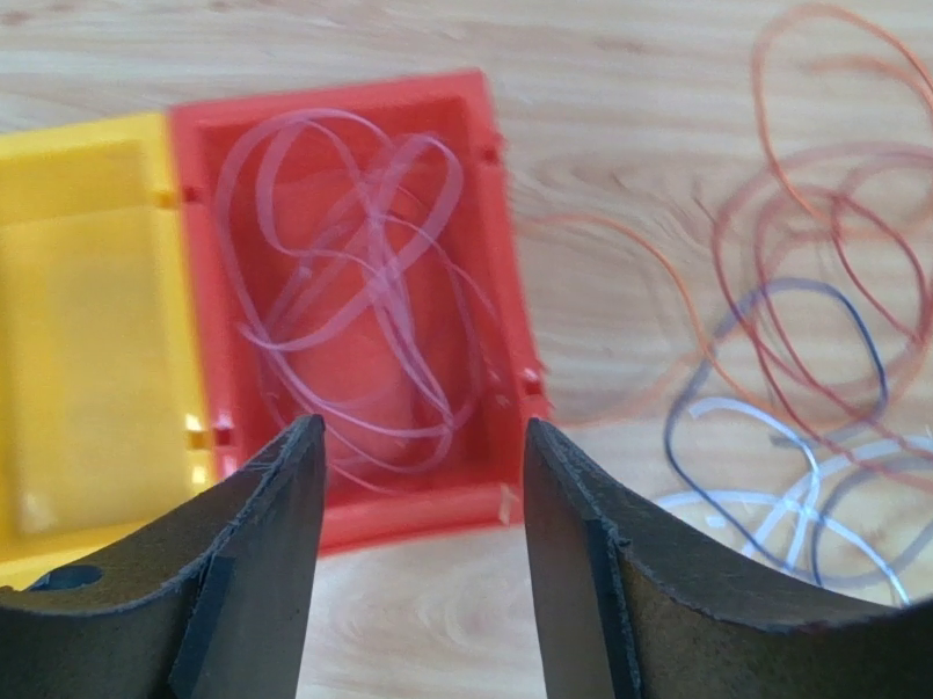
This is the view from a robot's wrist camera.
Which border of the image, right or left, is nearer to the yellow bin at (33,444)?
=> left
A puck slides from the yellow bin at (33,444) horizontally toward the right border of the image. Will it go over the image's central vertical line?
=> yes
